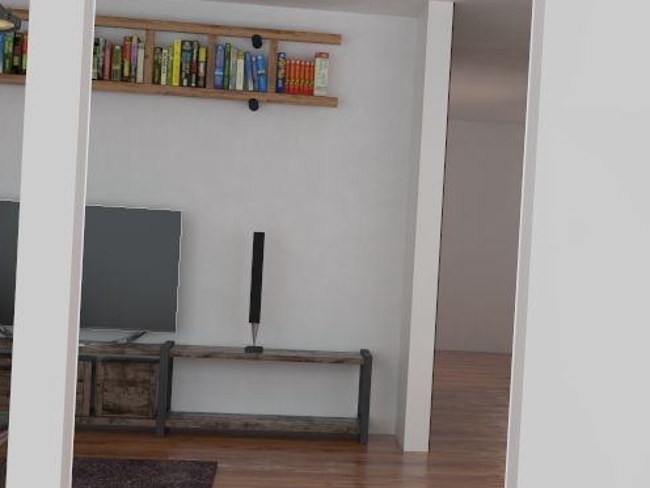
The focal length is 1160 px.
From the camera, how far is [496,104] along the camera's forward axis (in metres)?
10.9

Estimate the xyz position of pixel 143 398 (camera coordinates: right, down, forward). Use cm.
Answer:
(-101, 87, 665)

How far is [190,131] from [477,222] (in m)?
6.19

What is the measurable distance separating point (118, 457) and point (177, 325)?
3.78ft

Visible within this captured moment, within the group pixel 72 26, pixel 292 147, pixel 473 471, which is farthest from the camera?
pixel 292 147

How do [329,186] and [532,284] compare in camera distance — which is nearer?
[532,284]

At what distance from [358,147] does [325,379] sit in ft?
4.60

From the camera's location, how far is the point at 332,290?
697 cm

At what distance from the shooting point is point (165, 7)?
692 centimetres

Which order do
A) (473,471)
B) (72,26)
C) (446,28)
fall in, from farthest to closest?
(446,28) → (473,471) → (72,26)

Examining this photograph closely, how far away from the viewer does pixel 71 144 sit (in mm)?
1968

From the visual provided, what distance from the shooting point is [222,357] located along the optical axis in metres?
6.61

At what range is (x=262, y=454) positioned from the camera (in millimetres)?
6189

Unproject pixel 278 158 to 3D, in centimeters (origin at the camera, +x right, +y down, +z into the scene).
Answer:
(-27, -51, 695)

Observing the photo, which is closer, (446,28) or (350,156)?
(446,28)

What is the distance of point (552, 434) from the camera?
2.00 m

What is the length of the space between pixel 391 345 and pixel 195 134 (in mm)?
1703

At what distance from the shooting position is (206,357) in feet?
21.7

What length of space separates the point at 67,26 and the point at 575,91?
862 mm

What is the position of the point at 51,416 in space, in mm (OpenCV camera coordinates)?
(-450, 286, 1970)

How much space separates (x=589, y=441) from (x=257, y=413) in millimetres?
5078

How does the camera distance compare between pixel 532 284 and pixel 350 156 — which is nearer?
pixel 532 284

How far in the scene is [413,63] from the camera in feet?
22.9
